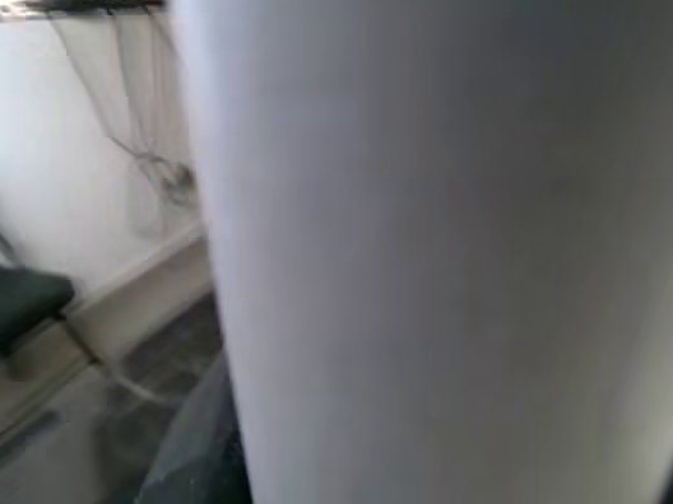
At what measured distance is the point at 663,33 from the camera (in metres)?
0.038

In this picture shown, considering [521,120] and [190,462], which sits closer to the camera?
[521,120]

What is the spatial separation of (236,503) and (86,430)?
17.7 cm

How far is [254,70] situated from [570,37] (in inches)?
0.97

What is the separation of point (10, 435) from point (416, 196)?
0.233 metres

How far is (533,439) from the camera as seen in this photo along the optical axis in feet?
0.172

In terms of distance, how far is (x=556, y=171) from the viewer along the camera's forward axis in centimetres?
4.1

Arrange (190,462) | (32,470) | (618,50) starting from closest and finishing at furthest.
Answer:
(618,50), (190,462), (32,470)

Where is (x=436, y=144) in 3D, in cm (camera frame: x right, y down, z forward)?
(0.8, -0.9, 4.1)

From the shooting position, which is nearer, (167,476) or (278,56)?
(278,56)

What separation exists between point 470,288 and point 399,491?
0.026 m

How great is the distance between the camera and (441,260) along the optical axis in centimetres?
4.5

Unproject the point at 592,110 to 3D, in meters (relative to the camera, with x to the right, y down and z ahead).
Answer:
(0.020, -0.011, 0.039)

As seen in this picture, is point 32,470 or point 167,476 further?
point 32,470

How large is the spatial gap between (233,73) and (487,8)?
2.1cm

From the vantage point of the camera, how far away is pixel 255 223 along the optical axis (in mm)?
49

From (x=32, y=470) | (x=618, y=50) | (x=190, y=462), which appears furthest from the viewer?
(x=32, y=470)

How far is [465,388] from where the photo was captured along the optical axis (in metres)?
0.050

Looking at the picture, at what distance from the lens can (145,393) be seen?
8.94 inches

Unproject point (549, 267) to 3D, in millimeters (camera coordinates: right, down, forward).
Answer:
(18, 1, 44)

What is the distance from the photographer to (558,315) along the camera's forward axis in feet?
0.151

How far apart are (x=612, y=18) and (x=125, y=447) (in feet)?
0.706

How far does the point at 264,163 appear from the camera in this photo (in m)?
0.046
